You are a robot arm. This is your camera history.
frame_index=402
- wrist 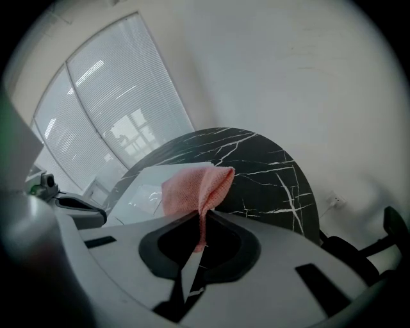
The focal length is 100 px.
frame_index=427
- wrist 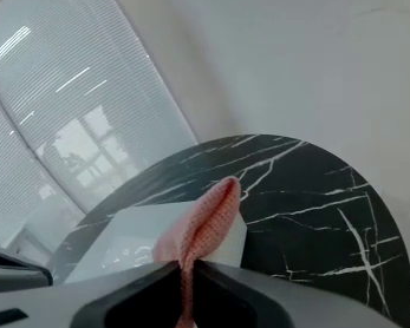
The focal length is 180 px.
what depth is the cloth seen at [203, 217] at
approximately 10.5 centimetres
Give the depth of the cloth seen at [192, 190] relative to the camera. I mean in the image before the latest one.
approximately 12.5 centimetres
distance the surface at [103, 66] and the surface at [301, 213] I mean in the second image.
approximately 133.1 centimetres
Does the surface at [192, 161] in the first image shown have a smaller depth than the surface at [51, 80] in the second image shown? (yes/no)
yes
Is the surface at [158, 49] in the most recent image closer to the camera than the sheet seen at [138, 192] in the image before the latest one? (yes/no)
no
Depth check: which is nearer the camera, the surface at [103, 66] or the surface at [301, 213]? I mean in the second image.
the surface at [301, 213]
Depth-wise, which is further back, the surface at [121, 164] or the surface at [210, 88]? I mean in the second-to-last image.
the surface at [121, 164]
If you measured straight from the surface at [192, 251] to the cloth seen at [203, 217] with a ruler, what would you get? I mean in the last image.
approximately 2.2 centimetres
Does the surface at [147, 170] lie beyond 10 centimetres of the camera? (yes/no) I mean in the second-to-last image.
yes
